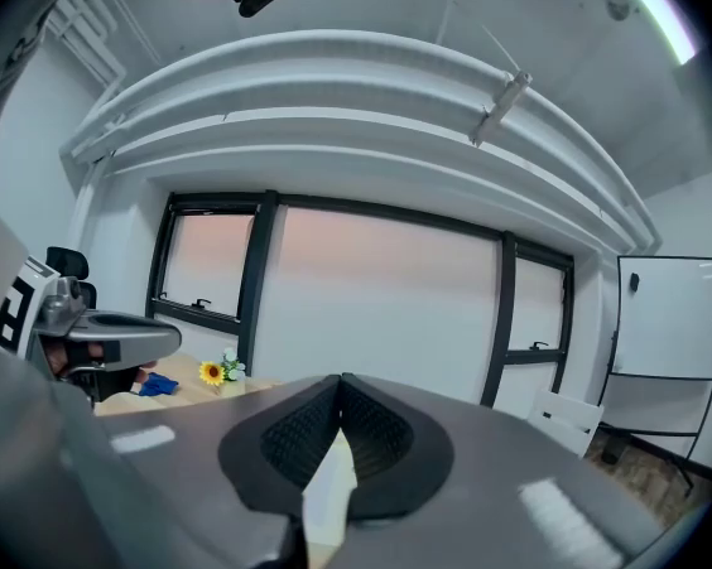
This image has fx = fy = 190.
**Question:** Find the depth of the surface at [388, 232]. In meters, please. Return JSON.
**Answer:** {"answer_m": 1.179}

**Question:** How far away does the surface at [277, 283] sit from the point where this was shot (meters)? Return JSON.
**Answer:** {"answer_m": 1.121}

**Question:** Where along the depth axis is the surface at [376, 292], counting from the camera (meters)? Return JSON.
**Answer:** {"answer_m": 1.155}

